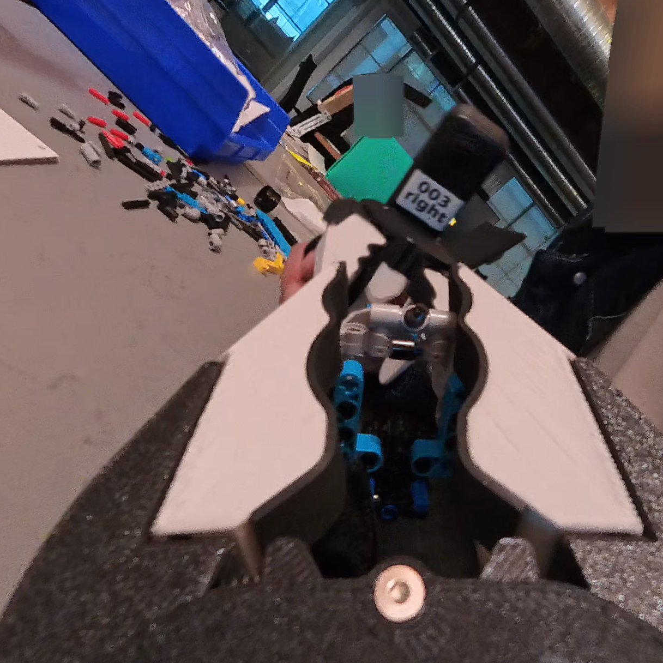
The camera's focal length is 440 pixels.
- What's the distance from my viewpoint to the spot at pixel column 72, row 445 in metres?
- Around 0.181 m.
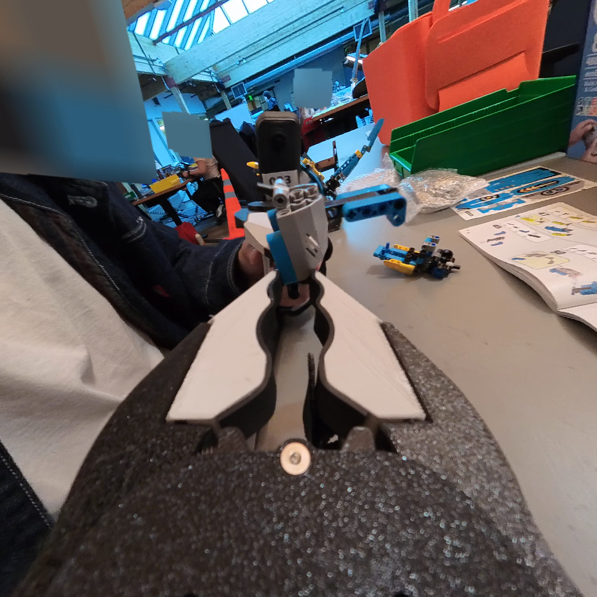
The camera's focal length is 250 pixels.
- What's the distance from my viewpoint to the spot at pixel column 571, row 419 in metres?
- Around 0.165 m.
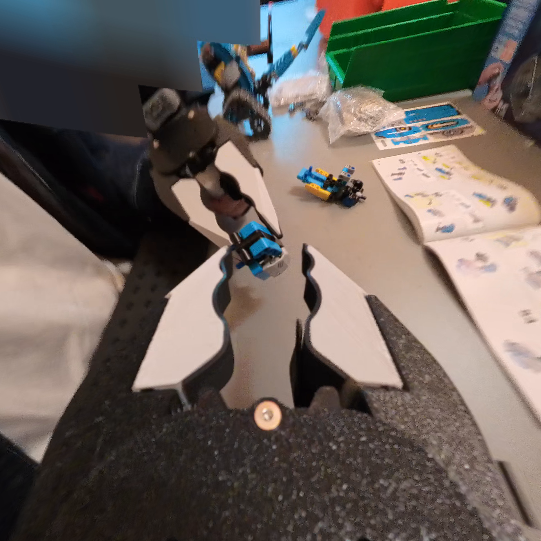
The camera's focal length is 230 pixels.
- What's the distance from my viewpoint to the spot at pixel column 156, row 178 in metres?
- Around 0.218 m.
